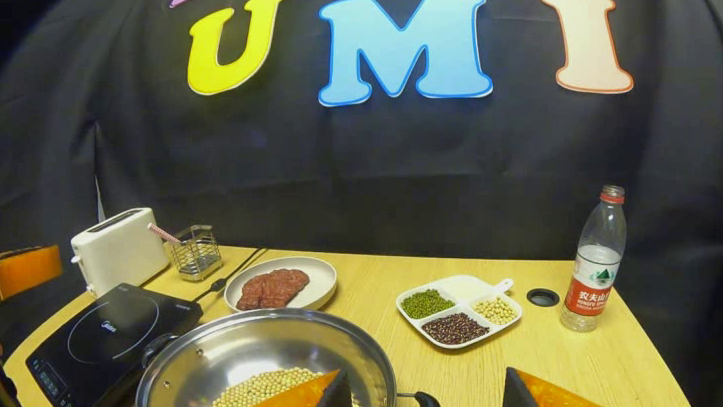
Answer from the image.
(1) In terms of depth, which comes first from the camera: the pot located at <238, 360> or point <377, 209>?
Solution: The pot located at <238, 360>
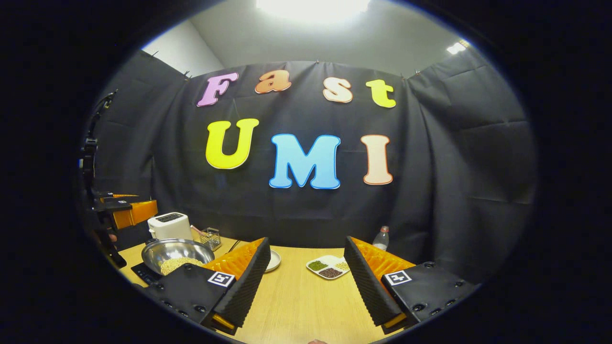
(2) In terms of depth, which comes first from the camera: point <253, 239> or the divided dish located at <329, 267>?
Solution: The divided dish located at <329, 267>
